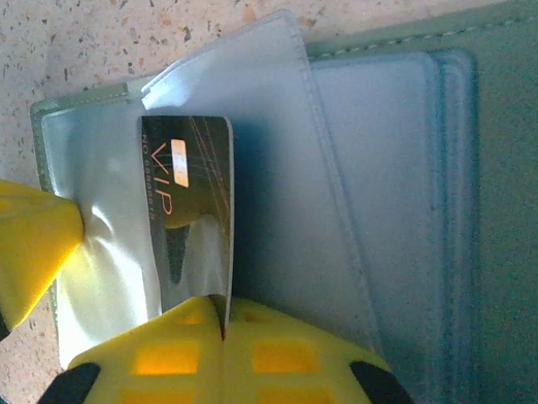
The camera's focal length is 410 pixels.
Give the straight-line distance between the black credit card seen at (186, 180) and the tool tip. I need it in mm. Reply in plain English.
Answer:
Straight-line range from the fingertips to the black credit card seen at (186, 180): 33 mm.
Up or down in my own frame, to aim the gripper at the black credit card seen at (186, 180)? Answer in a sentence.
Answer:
To aim directly at the black credit card seen at (186, 180), the end effector must shift, in its own frame, up.
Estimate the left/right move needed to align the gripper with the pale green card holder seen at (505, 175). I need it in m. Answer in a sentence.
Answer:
To be in line with the pale green card holder seen at (505, 175), the fingertips should slide 0.045 m right.
